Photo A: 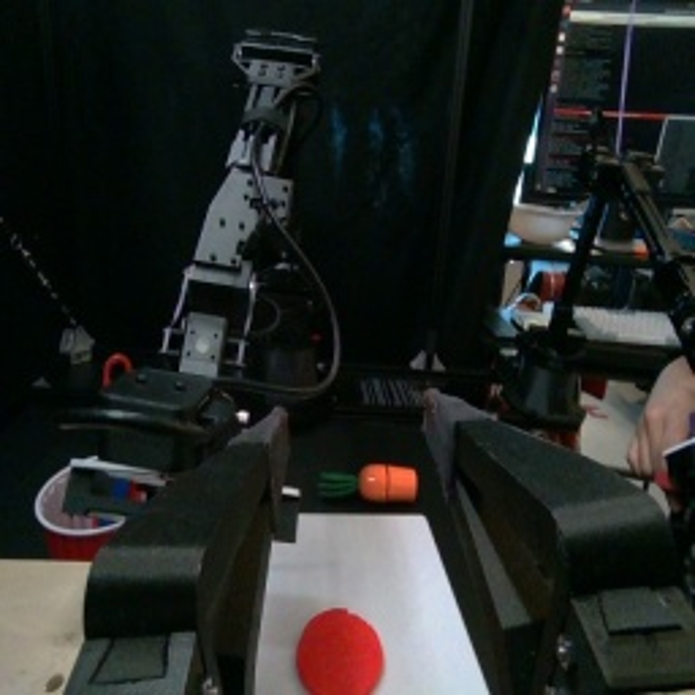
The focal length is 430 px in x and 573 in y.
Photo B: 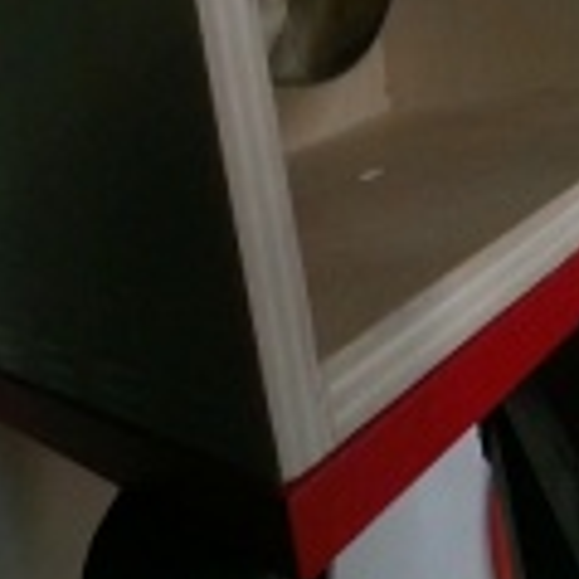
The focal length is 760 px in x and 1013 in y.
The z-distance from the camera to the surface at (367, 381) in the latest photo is 2.8 in.
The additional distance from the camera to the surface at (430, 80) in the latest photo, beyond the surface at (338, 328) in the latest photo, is 3.2 in.
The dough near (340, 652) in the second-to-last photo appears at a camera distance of 13.9 in.
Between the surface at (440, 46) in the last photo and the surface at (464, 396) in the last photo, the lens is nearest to the surface at (464, 396) in the last photo.
